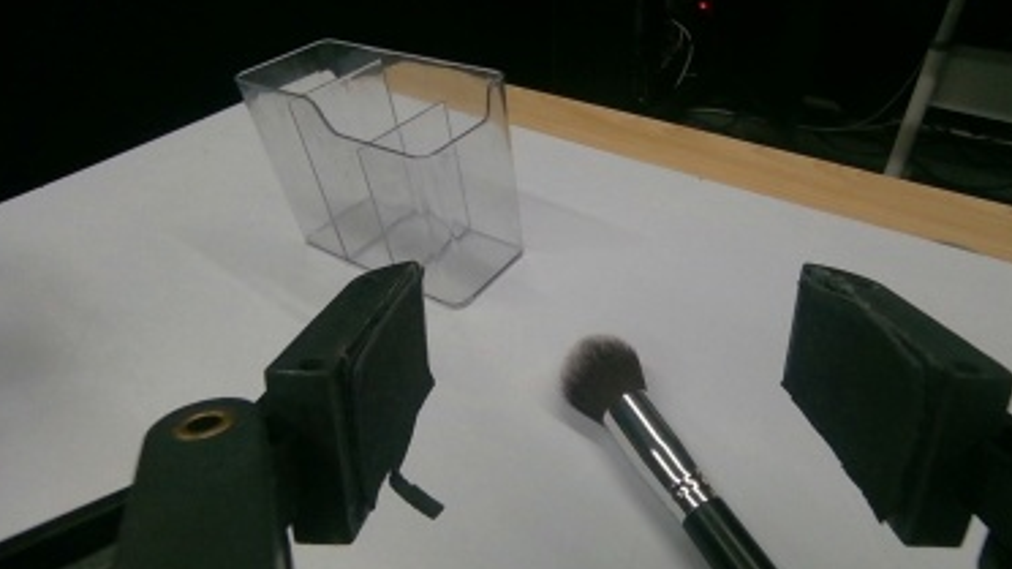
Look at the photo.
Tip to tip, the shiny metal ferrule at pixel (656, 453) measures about 4.6 cm.
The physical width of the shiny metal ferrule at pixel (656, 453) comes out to 1.8 cm.
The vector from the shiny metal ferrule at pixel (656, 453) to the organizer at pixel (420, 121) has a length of 19.4 cm.
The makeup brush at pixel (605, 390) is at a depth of 22.8 cm.
